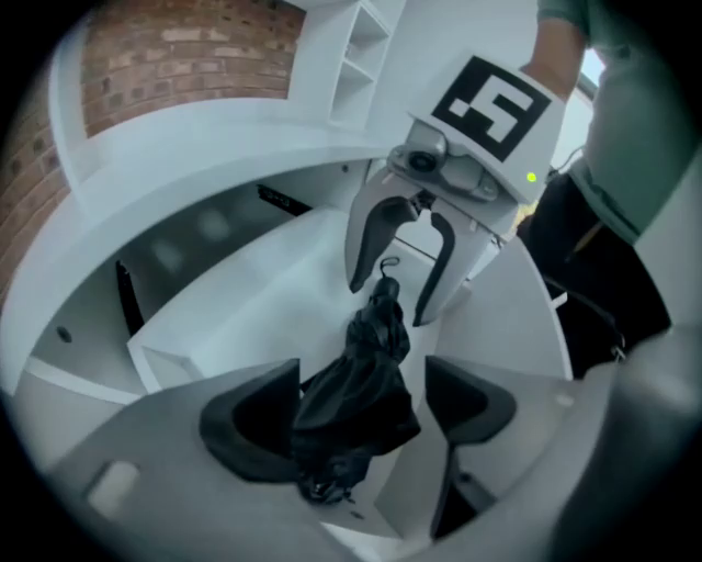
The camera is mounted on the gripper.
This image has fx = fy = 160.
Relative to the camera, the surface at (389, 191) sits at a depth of 13.0 centimeters.
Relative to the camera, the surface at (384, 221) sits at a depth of 15.1 centimeters.
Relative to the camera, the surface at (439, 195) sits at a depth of 11.6 centimeters.
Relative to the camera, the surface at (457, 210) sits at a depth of 11.4 centimeters.
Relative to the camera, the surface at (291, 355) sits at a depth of 20.9 centimeters.
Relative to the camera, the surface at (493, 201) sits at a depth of 10.3 centimeters.
